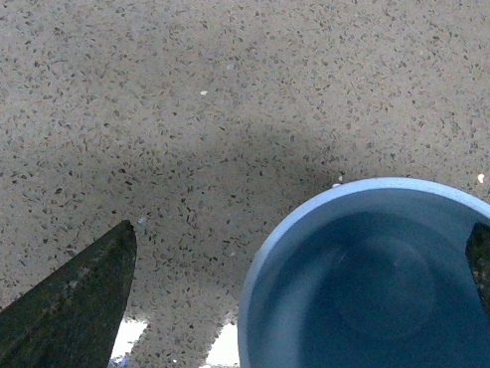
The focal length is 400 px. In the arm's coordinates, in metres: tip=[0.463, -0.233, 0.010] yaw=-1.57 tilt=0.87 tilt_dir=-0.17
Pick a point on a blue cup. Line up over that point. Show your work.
Blue cup: pixel (360, 303)
Where the gripper would land: (295, 240)
Offset right in the picture ≈ 0.052 m
Offset up in the picture ≈ -0.016 m
Picture right, in the arm's axes = (cos(yaw), sin(yaw)) = (cos(-1.57), sin(-1.57)) = (0.001, -1.000)
Picture up, in the arm's axes = (-sin(yaw), cos(yaw)) = (1.000, 0.001)
Move = offset right × picture right + offset up × picture up = 0.052 × (0.001, -1.000) + (-0.016) × (1.000, 0.001) = (-0.016, -0.052) m
New position = tip + move = (0.463, -0.233) + (-0.016, -0.052) = (0.447, -0.285) m
Length of the move = √((-0.016)² + (-0.052)²) = 0.054 m
Lined up already (within 0.02 m)? 0.054 ≥ 0.02, so no
